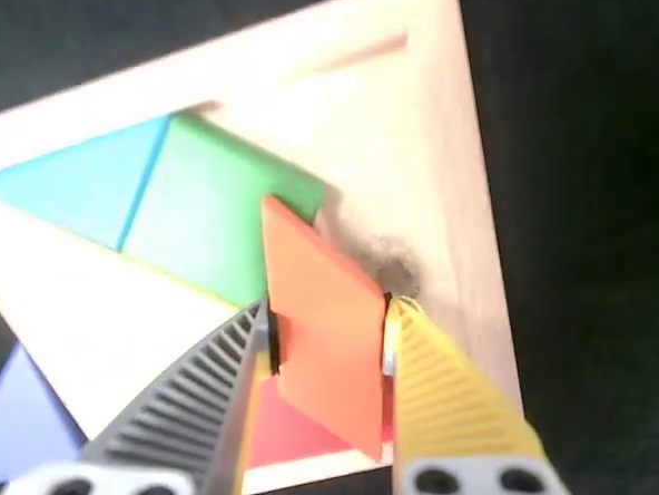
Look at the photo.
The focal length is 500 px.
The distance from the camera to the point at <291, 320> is 114 mm.
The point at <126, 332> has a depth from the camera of 131 mm.
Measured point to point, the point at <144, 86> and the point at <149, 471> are 70 mm apart.
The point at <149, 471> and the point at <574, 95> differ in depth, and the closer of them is the point at <149, 471>.
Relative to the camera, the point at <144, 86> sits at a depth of 100 mm.
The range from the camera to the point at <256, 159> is 107 mm.
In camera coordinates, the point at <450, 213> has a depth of 116 mm.
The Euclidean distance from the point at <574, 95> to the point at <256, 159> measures 68 mm.
